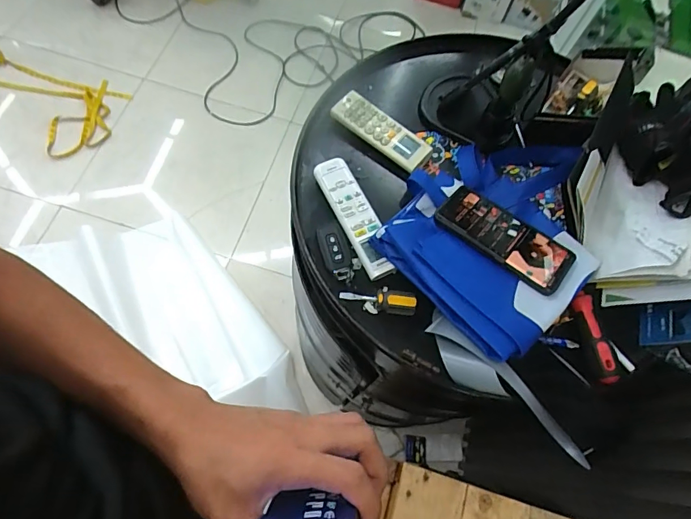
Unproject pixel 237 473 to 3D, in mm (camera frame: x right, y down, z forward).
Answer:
(-70, 138, 288)

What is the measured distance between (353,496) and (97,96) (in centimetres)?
195.5

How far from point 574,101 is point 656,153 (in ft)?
0.542

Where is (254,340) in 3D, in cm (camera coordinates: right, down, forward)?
(-32.1, 28.5, 156.3)

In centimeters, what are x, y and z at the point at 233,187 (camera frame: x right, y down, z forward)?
(-41.9, -27.1, 167.1)

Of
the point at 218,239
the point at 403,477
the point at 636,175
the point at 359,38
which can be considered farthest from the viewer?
the point at 359,38

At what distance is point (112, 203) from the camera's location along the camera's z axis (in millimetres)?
1643

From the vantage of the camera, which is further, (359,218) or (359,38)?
(359,38)

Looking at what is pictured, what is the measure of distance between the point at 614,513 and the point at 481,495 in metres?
0.216

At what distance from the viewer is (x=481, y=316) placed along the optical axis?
0.483 m

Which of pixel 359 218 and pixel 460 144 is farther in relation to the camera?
pixel 460 144

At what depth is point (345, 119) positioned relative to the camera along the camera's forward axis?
2.045ft

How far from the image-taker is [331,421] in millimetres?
332

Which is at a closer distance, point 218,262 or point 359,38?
point 218,262

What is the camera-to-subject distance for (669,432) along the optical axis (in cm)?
60.5

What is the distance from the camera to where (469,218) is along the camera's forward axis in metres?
0.559

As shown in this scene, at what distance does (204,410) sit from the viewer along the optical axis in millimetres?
329

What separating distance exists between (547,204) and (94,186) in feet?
5.443

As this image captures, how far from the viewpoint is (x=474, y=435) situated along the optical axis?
4.344ft

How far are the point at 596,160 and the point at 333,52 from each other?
1.474 m

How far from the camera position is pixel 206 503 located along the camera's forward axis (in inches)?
11.40

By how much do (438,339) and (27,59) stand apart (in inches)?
86.45

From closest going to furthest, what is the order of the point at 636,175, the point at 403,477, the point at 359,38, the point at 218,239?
the point at 636,175 < the point at 403,477 < the point at 218,239 < the point at 359,38
